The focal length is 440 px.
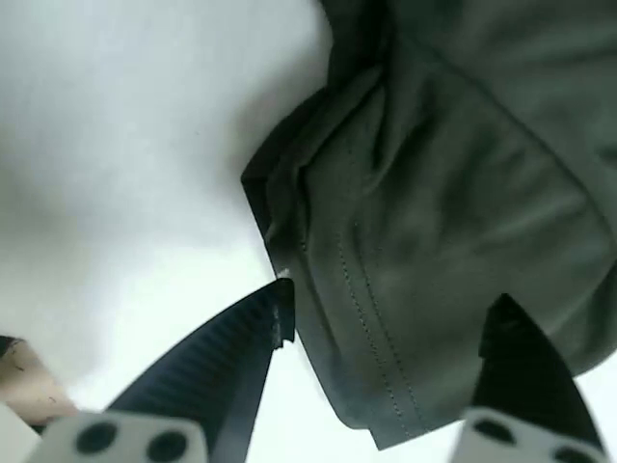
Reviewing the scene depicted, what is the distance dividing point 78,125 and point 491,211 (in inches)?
4.99

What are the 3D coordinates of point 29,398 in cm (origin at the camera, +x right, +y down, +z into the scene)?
(-9.4, 6.0, 15.1)

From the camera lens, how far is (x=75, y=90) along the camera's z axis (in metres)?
0.116

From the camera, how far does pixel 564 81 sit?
0.132 m

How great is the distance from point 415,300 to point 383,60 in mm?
79

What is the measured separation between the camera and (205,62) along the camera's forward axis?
4.62 inches

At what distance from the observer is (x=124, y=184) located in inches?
5.00

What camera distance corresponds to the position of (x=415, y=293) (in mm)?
150

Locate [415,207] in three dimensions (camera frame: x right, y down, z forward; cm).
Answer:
(3.6, -0.5, 14.0)

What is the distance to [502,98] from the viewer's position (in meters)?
0.132

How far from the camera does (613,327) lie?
164mm

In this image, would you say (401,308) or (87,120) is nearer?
(87,120)

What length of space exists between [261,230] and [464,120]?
7.0cm

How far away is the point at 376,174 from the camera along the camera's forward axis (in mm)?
132

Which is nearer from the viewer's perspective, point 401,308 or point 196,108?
point 196,108

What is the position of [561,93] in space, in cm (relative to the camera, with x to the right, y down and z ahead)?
(7.9, -4.0, 13.4)

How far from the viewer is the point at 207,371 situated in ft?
0.293

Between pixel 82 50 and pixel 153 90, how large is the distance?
1.9 centimetres

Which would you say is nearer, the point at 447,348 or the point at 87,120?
the point at 87,120

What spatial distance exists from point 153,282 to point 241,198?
0.131ft
